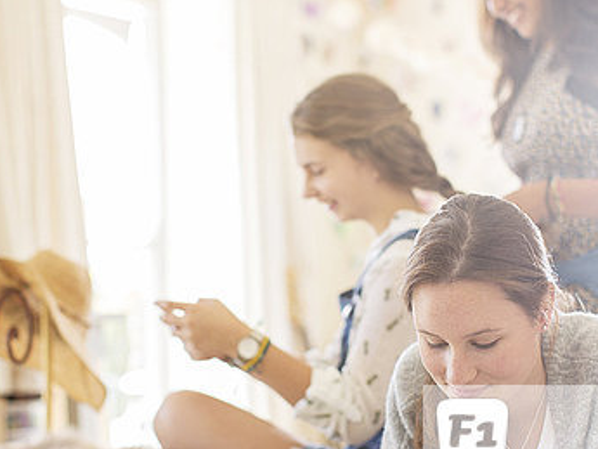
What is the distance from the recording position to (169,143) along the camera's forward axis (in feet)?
11.5

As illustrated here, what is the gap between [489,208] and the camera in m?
0.95

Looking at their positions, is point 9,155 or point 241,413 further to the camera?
point 9,155

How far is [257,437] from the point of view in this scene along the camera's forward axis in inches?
60.5

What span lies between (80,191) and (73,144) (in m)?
0.13

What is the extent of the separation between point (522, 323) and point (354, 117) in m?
0.64

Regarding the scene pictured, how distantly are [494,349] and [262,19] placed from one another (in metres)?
2.60

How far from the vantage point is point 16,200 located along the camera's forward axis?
269cm

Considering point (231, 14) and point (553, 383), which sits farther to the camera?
point (231, 14)

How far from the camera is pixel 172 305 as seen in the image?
142cm

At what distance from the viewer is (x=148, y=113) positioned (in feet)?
11.4

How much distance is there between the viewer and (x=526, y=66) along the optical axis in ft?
4.13

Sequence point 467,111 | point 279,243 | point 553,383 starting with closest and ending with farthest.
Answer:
point 553,383 → point 467,111 → point 279,243

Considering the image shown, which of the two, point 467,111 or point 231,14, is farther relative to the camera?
point 231,14

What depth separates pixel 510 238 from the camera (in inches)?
36.3

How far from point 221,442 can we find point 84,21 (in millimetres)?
2042

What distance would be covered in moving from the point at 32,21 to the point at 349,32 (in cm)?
114

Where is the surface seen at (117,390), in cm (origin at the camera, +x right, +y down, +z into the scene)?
(-58, 53, 330)

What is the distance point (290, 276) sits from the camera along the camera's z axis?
3.34 metres

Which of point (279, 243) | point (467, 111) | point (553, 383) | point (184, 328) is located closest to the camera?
point (553, 383)

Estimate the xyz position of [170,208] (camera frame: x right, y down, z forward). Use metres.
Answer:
(-0.43, -0.05, 3.52)

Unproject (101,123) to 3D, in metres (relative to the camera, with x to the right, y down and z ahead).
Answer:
(-0.63, -0.32, 3.35)

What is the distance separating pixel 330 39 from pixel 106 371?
131cm
